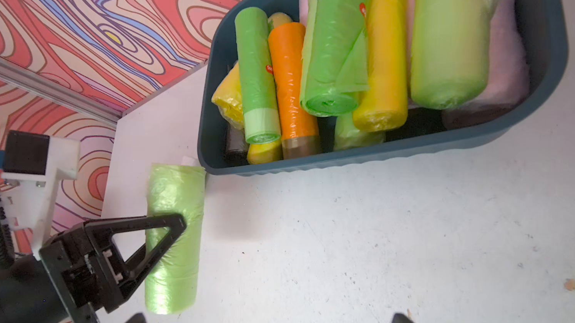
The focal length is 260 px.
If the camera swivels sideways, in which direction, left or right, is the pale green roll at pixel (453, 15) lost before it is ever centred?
Left
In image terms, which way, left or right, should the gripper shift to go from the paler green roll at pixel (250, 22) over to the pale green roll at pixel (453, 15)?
Right
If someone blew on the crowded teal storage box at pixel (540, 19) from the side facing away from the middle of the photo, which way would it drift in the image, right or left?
Left
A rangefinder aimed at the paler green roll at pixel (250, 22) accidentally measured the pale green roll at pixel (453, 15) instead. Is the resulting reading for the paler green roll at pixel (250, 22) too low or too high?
Too low
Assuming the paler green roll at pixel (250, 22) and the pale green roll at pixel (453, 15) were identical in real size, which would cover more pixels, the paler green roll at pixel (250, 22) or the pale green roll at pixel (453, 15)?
The pale green roll
